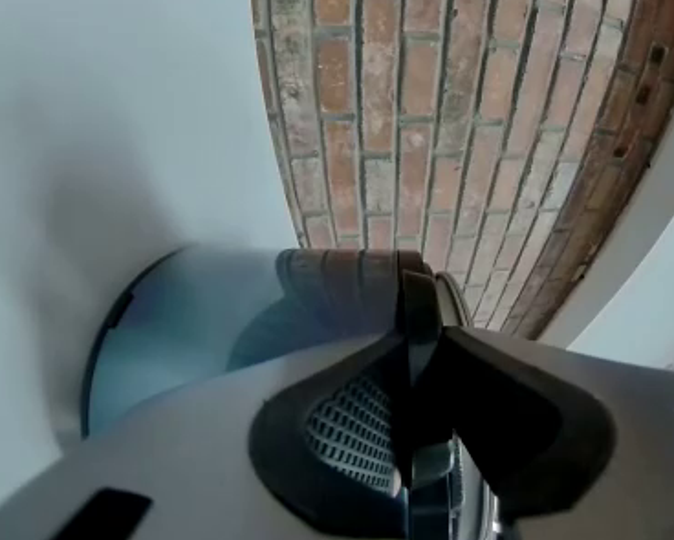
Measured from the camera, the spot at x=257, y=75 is 326 millimeters away.
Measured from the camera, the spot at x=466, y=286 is 639 millimeters away.
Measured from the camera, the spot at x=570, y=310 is 599 millimeters away.
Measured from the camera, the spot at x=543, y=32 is 206 millimeters away.
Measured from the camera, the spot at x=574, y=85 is 246 millimeters away.
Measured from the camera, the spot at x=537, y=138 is 326 millimeters away.
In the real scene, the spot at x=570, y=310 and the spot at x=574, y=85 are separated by 607 millimeters, point to point.
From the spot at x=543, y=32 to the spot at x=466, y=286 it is 565 millimeters.
